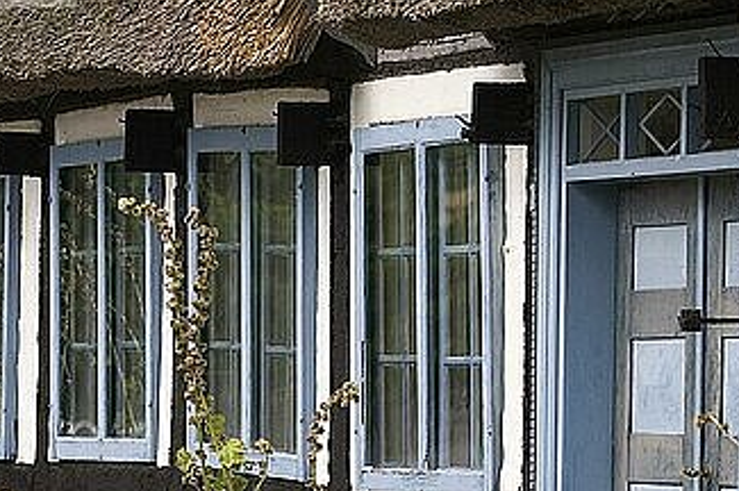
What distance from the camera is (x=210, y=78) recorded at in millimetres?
15864

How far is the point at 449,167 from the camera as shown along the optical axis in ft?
50.4

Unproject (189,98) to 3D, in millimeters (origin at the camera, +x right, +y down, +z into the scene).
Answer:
(-654, -534, 17727)

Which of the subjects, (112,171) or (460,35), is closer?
(460,35)

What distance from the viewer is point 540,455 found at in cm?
1461

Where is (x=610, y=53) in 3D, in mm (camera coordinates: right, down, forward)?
(706, -563, 14247)

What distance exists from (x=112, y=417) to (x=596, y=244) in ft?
14.4

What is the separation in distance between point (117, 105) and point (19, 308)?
157 centimetres

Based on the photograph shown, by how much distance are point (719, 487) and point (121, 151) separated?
4997mm

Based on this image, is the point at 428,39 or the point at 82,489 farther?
the point at 82,489

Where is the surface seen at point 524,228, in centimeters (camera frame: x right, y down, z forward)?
(47, -5, 1485)

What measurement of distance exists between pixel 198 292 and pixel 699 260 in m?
2.07

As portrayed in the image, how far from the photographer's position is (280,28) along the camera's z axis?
50.6ft

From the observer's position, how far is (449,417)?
1537cm

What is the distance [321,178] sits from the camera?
54.1ft

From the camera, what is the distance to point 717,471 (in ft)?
45.7

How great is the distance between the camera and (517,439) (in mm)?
14858

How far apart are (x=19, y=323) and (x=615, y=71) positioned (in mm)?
6027

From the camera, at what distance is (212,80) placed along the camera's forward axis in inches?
634

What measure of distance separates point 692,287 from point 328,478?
2446 millimetres

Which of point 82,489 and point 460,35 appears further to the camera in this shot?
point 82,489
